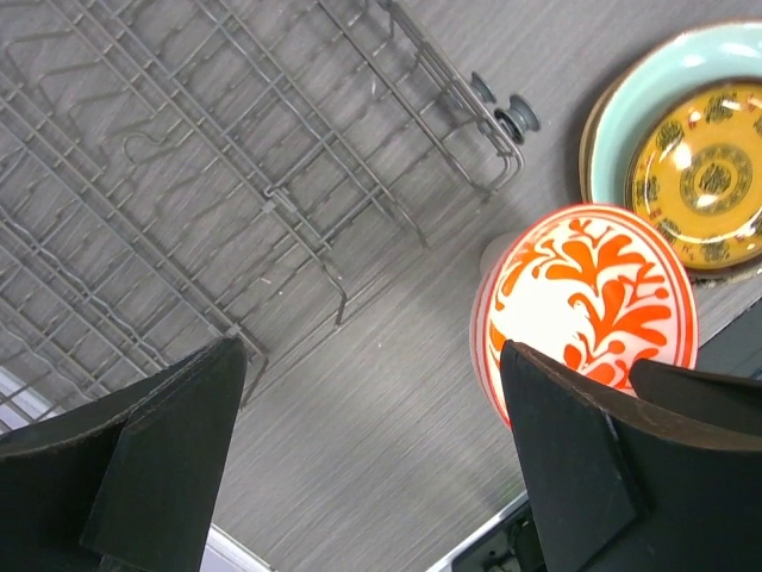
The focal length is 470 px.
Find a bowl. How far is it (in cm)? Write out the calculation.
Location: (591, 286)
Edges: (471, 334), (686, 276)
Apparent span = sqrt((686 - 471)^2 + (334 - 276)^2) = 223 px
Actual span ≈ 10.8 cm
Distance from the camera = focal length * actual span / apparent span = 470 * 10.8 / 223 = 22.8 cm
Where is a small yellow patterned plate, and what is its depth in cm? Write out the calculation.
Location: (694, 181)
Edges: (693, 94), (693, 273)
Apparent span = 273 - 94 = 179 px
Actual span ≈ 13.8 cm
Distance from the camera = focal length * actual span / apparent span = 470 * 13.8 / 179 = 36.2 cm
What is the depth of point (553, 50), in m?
0.366
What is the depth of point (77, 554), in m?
0.069
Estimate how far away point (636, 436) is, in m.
0.072
